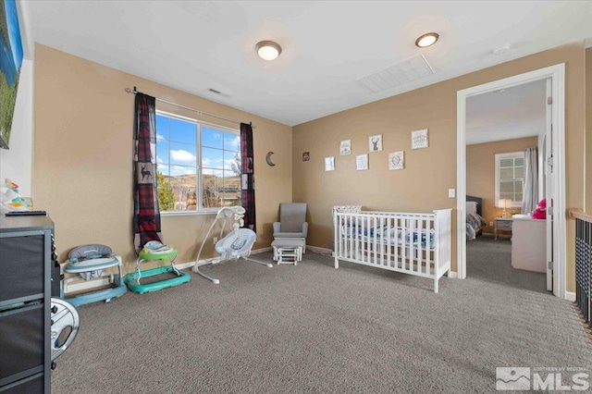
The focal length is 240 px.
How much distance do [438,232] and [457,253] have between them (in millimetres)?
605

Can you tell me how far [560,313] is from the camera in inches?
79.5

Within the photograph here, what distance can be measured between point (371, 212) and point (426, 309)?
1793mm

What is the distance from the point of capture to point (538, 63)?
2.46 metres

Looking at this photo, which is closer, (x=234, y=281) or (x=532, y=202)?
(x=234, y=281)

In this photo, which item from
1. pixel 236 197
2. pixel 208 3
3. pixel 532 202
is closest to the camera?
pixel 208 3

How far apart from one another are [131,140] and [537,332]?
436cm

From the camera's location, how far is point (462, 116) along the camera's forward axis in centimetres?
293

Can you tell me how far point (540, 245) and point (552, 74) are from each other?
2196 millimetres

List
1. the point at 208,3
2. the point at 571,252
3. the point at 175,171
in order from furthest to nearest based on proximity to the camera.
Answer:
the point at 175,171, the point at 571,252, the point at 208,3

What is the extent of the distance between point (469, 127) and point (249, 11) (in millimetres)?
5184

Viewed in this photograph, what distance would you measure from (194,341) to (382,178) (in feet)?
10.3

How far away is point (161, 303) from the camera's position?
229cm

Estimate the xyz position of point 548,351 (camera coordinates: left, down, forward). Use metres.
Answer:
(-1.63, 1.00, 1.53)

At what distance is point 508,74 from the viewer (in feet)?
8.61

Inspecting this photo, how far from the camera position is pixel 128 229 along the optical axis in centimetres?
290

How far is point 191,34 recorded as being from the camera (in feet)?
7.22

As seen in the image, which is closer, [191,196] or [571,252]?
[571,252]

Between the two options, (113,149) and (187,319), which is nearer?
(187,319)

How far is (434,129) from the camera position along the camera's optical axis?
10.3 feet

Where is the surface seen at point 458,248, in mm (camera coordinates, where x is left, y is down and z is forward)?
(-2007, 635, 2926)

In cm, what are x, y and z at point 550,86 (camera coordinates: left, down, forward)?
(-261, -113, 243)

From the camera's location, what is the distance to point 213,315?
80.7 inches
